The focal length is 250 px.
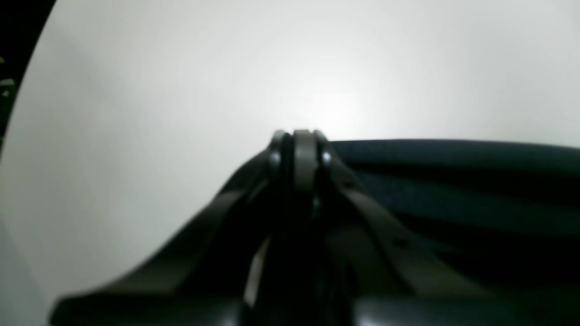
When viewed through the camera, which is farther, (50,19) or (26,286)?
(50,19)

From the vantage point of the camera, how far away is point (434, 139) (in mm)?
155

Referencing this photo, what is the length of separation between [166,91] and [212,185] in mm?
90

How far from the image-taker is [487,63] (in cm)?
18.1

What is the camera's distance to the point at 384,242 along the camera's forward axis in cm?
6.3

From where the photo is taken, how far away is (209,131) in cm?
18.2

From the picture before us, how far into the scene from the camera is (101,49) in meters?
0.213

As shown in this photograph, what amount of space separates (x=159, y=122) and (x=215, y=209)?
0.478ft

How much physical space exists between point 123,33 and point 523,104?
32.5 centimetres

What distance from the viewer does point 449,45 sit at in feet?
0.617

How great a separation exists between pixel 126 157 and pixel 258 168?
13.9cm

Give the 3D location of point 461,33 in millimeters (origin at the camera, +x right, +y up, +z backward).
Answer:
(130, 103, -190)

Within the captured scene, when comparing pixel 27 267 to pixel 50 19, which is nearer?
pixel 27 267

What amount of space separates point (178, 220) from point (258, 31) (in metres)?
0.161

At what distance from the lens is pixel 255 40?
8.01 inches

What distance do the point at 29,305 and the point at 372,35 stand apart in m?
0.310

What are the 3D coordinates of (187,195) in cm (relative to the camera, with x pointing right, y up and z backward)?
(-7.4, -2.1, -16.9)

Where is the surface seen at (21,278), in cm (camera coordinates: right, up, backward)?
(-18.6, -7.7, -16.2)

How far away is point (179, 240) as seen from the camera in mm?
62

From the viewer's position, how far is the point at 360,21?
20.1 centimetres
